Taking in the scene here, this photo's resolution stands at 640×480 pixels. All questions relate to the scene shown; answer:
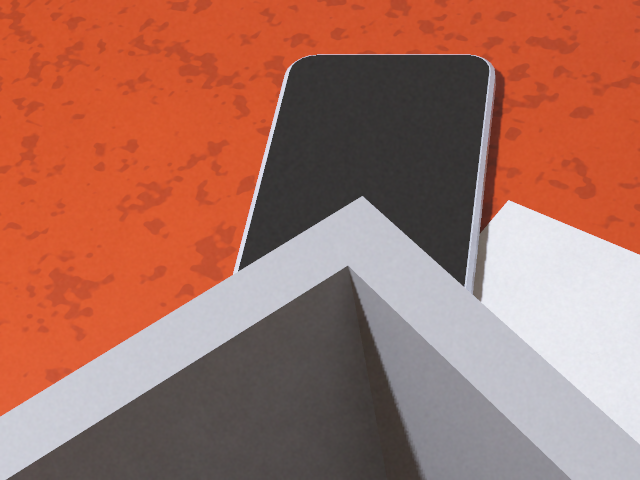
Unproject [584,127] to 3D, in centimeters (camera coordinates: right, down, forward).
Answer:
(9.1, -3.9, 48.2)

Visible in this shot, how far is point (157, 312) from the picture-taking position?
451mm

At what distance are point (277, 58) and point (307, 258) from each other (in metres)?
0.31

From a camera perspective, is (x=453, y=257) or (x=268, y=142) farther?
(x=268, y=142)

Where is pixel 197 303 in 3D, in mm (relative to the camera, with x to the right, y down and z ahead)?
(-19, 10, 222)

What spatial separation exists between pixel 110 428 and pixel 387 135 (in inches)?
11.06

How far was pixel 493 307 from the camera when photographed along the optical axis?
0.43m

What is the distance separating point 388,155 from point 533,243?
59 millimetres

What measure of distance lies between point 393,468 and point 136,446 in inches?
2.42

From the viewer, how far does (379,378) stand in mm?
240

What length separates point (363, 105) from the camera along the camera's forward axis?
0.49m

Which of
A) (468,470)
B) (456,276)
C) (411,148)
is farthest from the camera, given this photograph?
(411,148)

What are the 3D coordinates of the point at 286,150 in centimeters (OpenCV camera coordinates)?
(-1.2, -3.1, 48.1)

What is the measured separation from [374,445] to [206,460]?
0.04 metres

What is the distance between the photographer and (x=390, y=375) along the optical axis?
0.769 ft

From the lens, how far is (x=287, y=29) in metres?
0.54

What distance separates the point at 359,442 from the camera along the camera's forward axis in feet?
0.84

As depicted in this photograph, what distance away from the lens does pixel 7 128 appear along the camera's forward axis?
0.52 meters

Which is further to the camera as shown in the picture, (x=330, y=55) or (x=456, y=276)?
(x=330, y=55)

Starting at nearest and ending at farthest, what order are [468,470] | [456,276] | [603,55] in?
1. [468,470]
2. [456,276]
3. [603,55]

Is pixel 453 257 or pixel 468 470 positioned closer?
pixel 468 470

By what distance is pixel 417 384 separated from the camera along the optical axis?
0.738 ft

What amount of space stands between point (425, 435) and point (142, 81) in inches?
12.67
